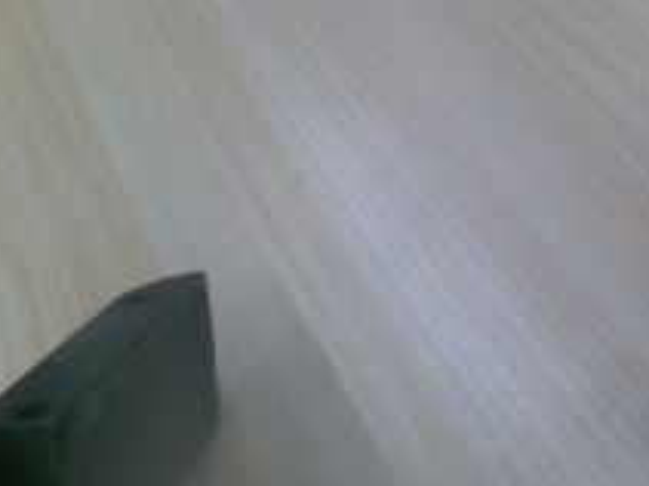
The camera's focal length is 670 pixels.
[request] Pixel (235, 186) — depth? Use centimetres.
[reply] 12.6 cm.
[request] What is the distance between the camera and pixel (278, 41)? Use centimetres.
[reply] 14.3 cm.
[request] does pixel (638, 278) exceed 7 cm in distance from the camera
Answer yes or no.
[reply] Yes.
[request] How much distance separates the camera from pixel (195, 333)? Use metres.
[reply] 0.086 m.
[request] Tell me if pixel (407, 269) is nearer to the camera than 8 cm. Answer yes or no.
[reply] No.
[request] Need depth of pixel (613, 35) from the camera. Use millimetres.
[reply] 132 mm.
